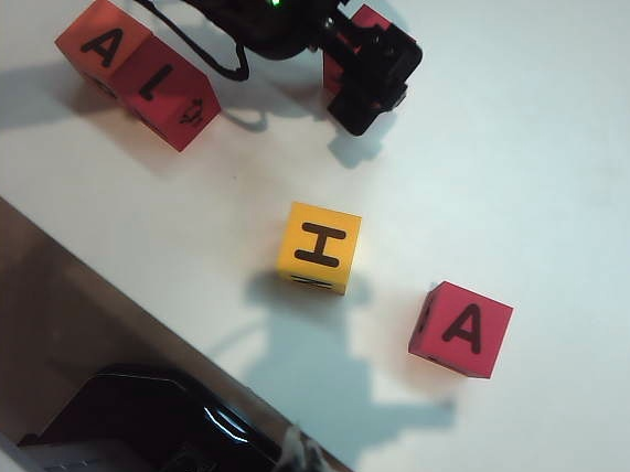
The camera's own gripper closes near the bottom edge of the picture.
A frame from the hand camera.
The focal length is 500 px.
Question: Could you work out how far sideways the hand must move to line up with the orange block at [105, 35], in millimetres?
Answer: From here, 182 mm left.

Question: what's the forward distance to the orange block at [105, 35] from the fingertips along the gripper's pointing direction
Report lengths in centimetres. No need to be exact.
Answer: About 34 cm along the axis.

